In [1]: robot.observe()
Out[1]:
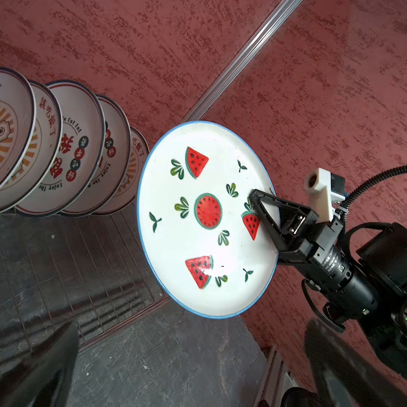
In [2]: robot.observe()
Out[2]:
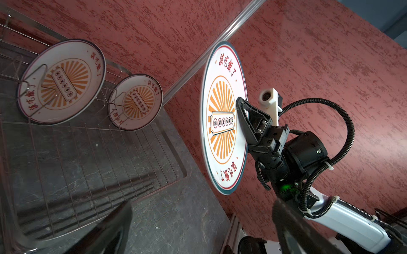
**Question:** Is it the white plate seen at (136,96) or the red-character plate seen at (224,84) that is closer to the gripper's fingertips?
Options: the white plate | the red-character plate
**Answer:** the red-character plate

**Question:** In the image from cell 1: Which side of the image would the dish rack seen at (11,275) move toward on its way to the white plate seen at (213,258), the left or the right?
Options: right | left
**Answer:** right

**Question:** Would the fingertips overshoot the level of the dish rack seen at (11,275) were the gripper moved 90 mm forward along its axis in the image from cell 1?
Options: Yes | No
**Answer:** No

